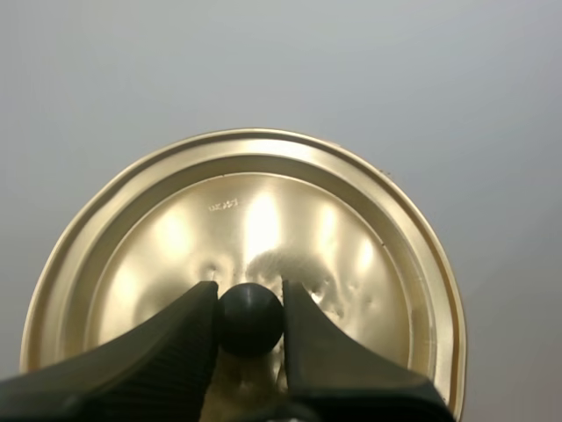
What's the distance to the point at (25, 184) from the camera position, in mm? Approximately 333 mm.
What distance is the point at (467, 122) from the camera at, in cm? Roughly 38.2 cm.
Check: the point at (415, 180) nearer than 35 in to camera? Yes.
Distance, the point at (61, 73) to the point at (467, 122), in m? Close to 0.426 m.
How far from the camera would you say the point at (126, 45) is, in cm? I'd estimate 33.1 cm.
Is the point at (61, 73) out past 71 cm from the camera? No.
